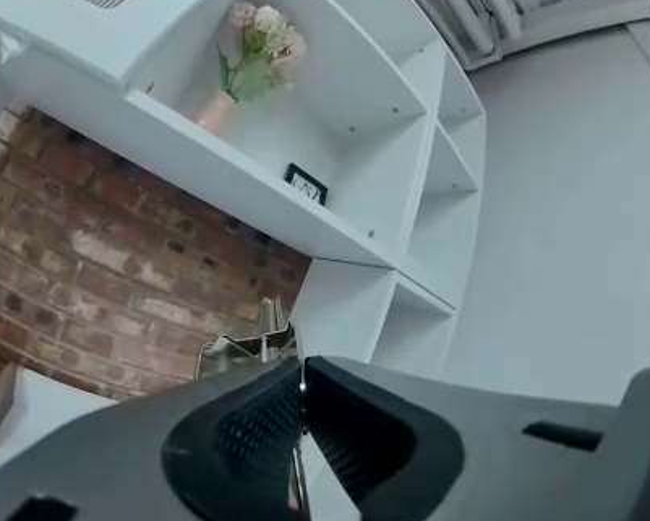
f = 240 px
(1) Measure how far the spot at (469, 242) and the spot at (478, 78) are from each other.
A. 46 centimeters
B. 127 centimeters
C. 76 centimeters
D. 211 centimeters
Solution: B
(2) Quick one: depth of the spot at (469, 242)?
A. 30 centimeters
B. 58 centimeters
C. 116 centimeters
D. 229 centimeters
Solution: B
(3) Estimate the camera's range to the spot at (503, 328).
A. 140 centimeters
B. 73 centimeters
Solution: B
(4) What is the true 3D distance from the spot at (362, 279) to the spot at (365, 43)?
A. 20 centimeters
B. 10 centimeters
C. 41 centimeters
D. 83 centimeters
Solution: C
